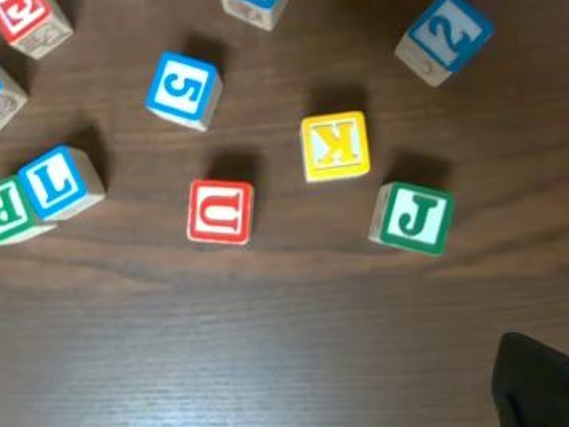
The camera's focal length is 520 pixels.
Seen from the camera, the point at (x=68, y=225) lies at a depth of 28.8 cm.
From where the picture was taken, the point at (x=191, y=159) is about 28.8 cm away.
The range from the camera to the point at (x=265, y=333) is 28.8 cm.
